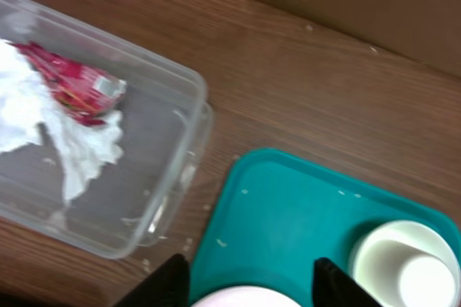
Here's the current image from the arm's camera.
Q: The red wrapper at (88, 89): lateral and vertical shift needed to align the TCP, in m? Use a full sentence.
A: Pointing the fingers straight at the red wrapper at (88, 89) calls for a shift of 0.187 meters to the left and 0.001 meters up.
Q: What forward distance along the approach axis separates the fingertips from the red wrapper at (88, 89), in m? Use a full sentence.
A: Counting only the direction the gripper points, the red wrapper at (88, 89) is ahead of the jaw tips by 0.268 meters.
